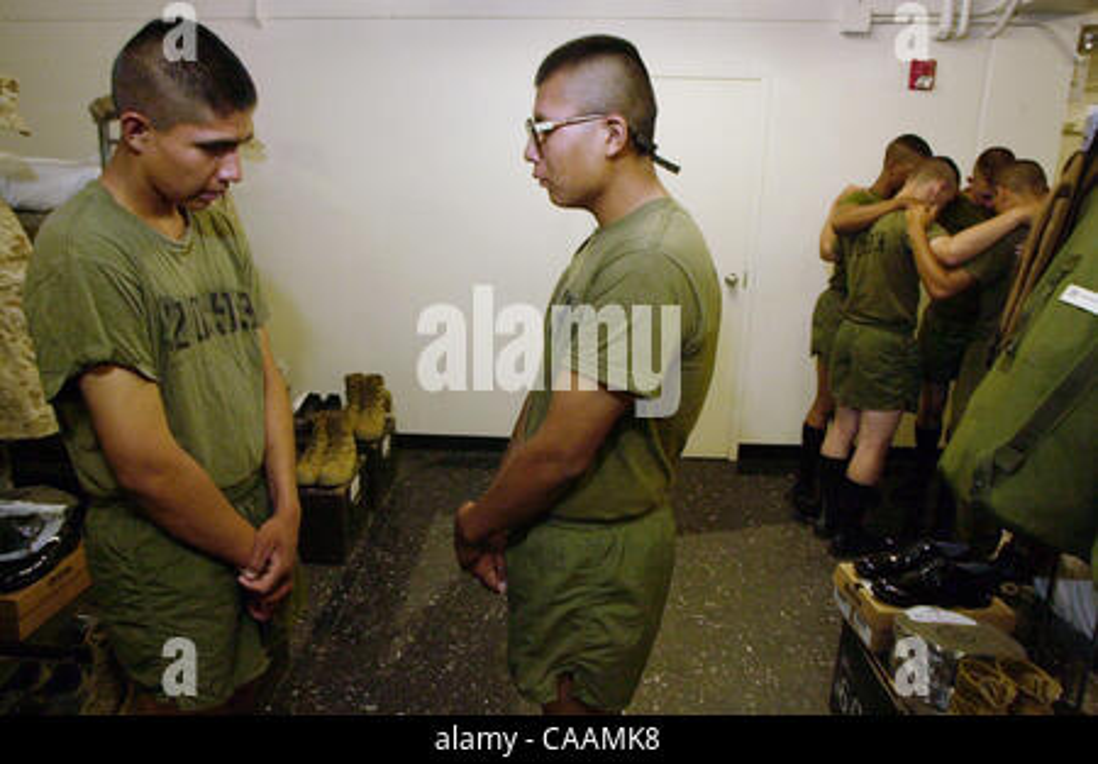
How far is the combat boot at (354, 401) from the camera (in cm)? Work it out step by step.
Endpoints: (355, 372), (356, 437)
Physical size ≈ 32.0 cm
Size in pixels = √((356 - 355)² + (437 - 372)²) = 65 px
Focal length ≈ 630 px
Depth = focal length · physical size / size in pixels = 630 · 32.0 / 65 = 310.2 cm
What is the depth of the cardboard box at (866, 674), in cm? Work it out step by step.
Endpoints: (846, 622), (846, 715)
Physical size ≈ 25.3 cm
Size in pixels = 715 - 622 = 93 px
Depth = focal length · physical size / size in pixels = 630 · 25.3 / 93 = 171.4 cm
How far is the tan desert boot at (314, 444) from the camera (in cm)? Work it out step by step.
Endpoints: (324, 411), (303, 486)
Physical size ≈ 32.9 cm
Size in pixels = √((324 - 303)² + (486 - 411)²) = 78 px
Depth = focal length · physical size / size in pixels = 630 · 32.9 / 78 = 265.7 cm
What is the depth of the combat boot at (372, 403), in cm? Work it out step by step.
Endpoints: (380, 375), (366, 442)
Physical size ≈ 33.2 cm
Size in pixels = √((380 - 366)² + (442 - 375)²) = 68 px
Depth = focal length · physical size / size in pixels = 630 · 33.2 / 68 = 307.6 cm
